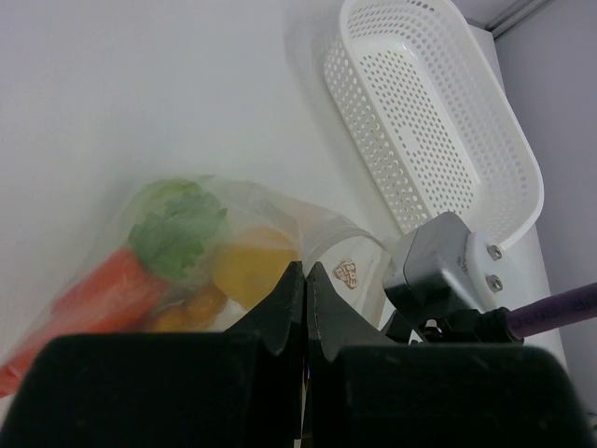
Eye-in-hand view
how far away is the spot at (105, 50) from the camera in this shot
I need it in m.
Estimated at 0.361 m.

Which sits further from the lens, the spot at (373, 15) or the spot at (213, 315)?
The spot at (373, 15) is further away.

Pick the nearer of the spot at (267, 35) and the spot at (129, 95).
The nearer one is the spot at (129, 95).

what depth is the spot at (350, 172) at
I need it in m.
I'd estimate 0.466 m.

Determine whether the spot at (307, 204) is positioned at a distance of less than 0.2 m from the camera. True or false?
false

